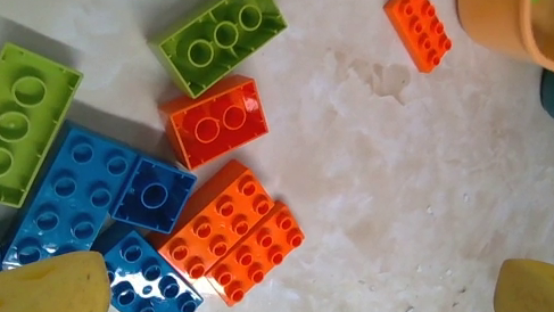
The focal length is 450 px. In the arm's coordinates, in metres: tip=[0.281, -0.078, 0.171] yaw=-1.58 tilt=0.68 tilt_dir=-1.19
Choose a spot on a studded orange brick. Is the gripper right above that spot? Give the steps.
Studded orange brick: at (230, 204)
Going straight down, the gripper lands at: (110, 131)
Gap right in the picture ≈ 0.054 m
Gap up in the picture ≈ -0.046 m
Picture right, in the arm's axes = (cos(yaw), sin(yaw)) = (cos(-1.58), sin(-1.58)) = (-0.009, -1.000)
Picture up, in the arm's axes = (-sin(yaw), cos(yaw)) = (1.000, -0.009)
Move = gap right * picture right + gap up * picture up = 0.054 * (-0.009, -1.000) + (-0.046) * (1.000, -0.009) = (-0.046, -0.054) m
Goal = tip + move = (0.281, -0.078) + (-0.046, -0.054) = (0.235, -0.132) m
Length of the move = sqrt((-0.046)^2 + (-0.054)^2) = 0.071 m
Lined up (within 0.02 m)? 0.071 >= 0.02, so no
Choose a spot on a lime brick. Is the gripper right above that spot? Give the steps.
Lime brick: at (5, 139)
Going straight down, the gripper lands at: (110, 131)
Gap right in the picture ≈ -0.043 m
Gap up in the picture ≈ 0.005 m
Picture right, in the arm's axes = (cos(yaw), sin(yaw)) = (cos(-1.58), sin(-1.58)) = (-0.009, -1.000)
Picture up, in the arm's axes = (-sin(yaw), cos(yaw)) = (1.000, -0.009)
Move = gap right * picture right + gap up * picture up = -0.043 * (-0.009, -1.000) + 0.005 * (1.000, -0.009) = (0.005, 0.043) m
Goal = tip + move = (0.281, -0.078) + (0.005, 0.043) = (0.286, -0.035) m
Length of the move = sqrt(0.005^2 + 0.043^2) = 0.043 m
Lined up (within 0.02 m)? 0.043 >= 0.02, so no
